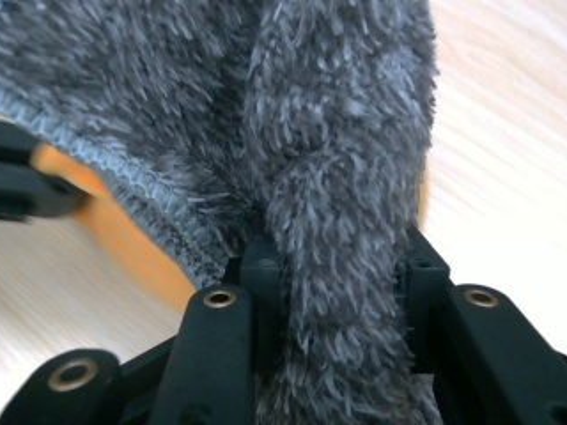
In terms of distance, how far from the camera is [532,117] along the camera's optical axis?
23.2 centimetres

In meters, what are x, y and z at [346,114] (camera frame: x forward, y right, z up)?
(0.077, 0.013, 0.020)

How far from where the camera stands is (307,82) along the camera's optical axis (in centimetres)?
8.0

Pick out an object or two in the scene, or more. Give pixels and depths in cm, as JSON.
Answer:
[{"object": "bunched grey fuzzy cloth", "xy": [309, 114], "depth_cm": 8.0}]

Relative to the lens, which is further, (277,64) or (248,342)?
(277,64)

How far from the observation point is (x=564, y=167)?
0.220m

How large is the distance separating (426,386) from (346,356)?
22 mm

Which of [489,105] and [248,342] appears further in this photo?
[489,105]

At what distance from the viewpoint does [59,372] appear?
0.059 metres

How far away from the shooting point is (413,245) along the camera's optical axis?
8.2 centimetres

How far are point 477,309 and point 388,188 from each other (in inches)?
1.07

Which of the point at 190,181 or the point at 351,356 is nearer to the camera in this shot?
the point at 351,356

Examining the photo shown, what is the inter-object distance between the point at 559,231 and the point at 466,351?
18.8 centimetres

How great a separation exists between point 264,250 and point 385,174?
0.096ft

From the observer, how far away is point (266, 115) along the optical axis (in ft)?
0.275

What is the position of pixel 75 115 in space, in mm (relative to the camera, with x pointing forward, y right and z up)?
(89, -48, 22)

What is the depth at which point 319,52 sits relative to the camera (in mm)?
79

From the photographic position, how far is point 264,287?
3.01 inches
